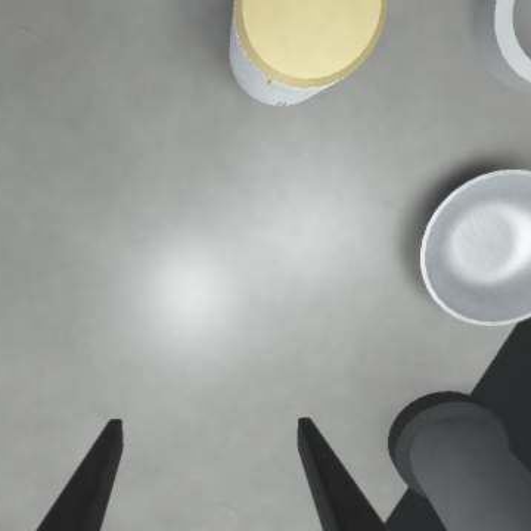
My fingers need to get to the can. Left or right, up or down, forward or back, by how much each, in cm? 4.4 cm right, then 11.6 cm up, then 15.1 cm forward.
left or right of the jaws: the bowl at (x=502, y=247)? Right.
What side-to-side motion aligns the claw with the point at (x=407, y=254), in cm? 15.2 cm right.
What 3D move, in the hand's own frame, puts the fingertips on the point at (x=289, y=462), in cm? 7.1 cm right, then 19.2 cm down, then 26.4 cm forward.
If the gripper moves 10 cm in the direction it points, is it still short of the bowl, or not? Yes.
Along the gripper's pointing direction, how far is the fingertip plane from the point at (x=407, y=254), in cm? About 26.0 cm.
